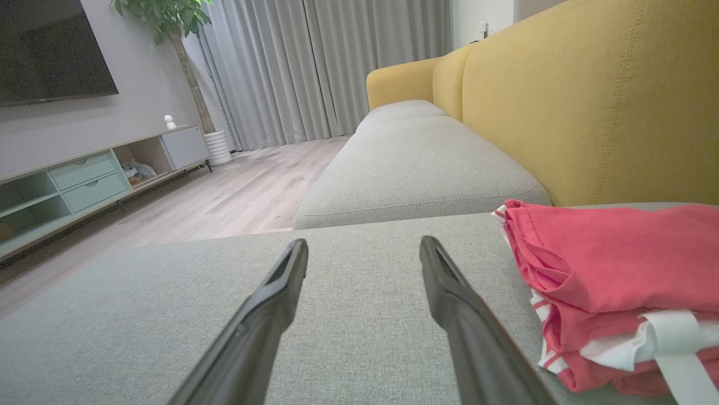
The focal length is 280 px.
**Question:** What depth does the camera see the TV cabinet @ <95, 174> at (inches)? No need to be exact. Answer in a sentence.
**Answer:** It's roughly 70 in from the lens.

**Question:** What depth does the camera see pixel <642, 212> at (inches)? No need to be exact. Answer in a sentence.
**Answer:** It's roughly 8 in from the lens.

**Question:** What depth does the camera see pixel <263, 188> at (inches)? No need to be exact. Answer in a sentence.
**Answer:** It's roughly 81 in from the lens.

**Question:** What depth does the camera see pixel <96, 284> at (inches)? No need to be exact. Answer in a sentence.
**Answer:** It's roughly 16 in from the lens.

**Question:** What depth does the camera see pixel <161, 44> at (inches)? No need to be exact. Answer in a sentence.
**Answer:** It's roughly 106 in from the lens.

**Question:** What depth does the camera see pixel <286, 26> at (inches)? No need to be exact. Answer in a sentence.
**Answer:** It's roughly 123 in from the lens.

